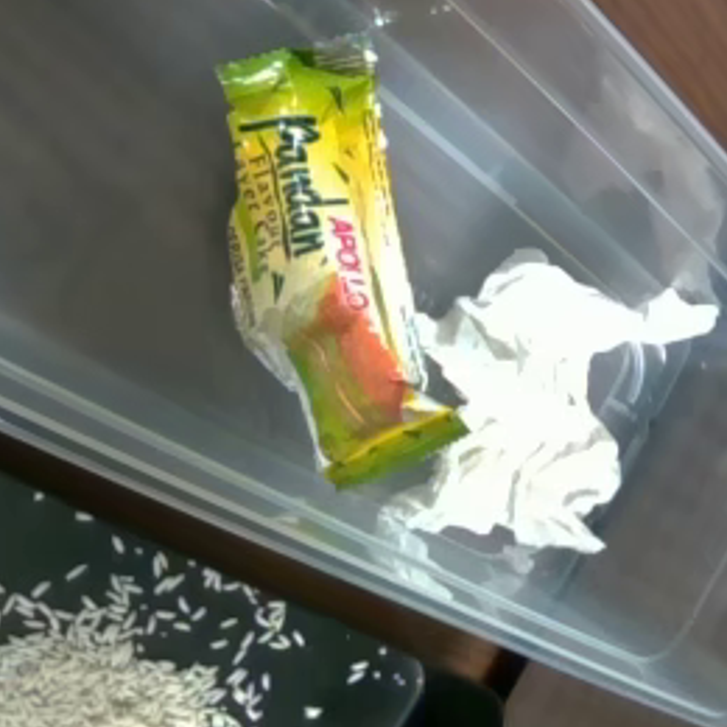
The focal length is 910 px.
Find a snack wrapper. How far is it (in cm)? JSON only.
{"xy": [320, 272], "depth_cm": 26.3}
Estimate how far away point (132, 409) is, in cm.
27.2
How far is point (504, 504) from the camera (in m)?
0.331
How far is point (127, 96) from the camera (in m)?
0.252
